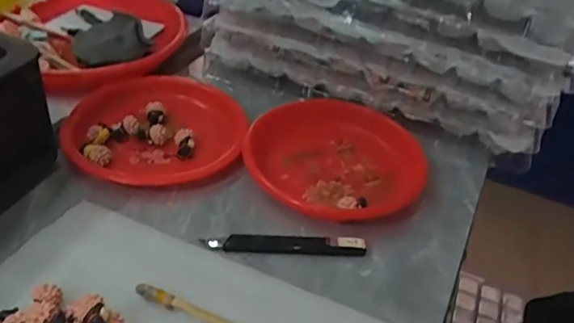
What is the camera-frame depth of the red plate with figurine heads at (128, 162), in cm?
56.9
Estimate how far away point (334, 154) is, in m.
0.528
